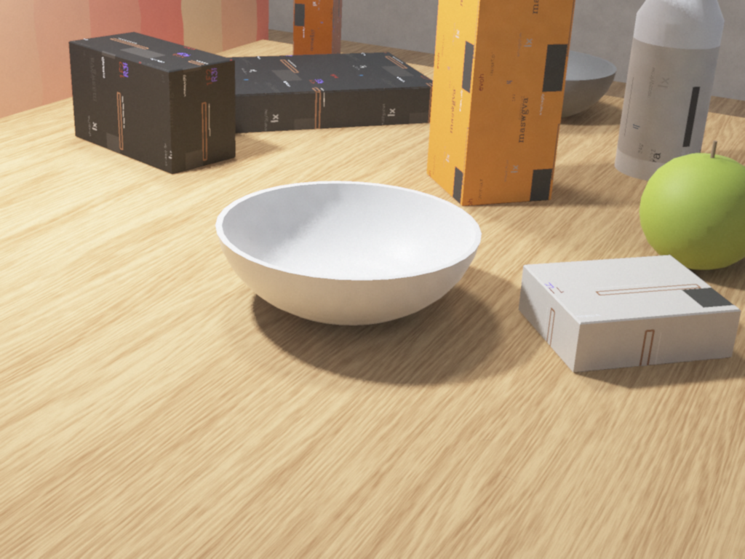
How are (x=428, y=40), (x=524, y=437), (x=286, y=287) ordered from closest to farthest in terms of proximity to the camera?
(x=524, y=437) → (x=286, y=287) → (x=428, y=40)

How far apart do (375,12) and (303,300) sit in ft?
13.006

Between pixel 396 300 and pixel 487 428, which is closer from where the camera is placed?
pixel 487 428

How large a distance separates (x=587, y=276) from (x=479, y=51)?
195mm

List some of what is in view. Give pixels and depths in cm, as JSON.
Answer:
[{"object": "book", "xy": [328, 92], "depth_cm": 86.5}]

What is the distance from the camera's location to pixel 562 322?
527mm

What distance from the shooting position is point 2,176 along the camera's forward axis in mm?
736

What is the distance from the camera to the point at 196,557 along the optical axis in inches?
15.05

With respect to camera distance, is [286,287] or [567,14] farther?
[567,14]

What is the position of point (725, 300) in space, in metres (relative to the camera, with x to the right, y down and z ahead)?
(0.178, 0.011, 0.538)

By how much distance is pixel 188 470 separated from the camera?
1.412 ft

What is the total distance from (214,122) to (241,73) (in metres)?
0.146

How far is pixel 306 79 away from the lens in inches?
35.24

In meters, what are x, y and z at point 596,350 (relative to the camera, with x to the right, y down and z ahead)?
(0.108, 0.034, 0.517)

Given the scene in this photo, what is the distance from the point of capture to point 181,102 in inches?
29.20

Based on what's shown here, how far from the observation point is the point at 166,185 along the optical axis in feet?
2.414

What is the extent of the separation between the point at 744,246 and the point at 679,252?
0.037 meters

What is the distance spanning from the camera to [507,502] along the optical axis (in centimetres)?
42.1
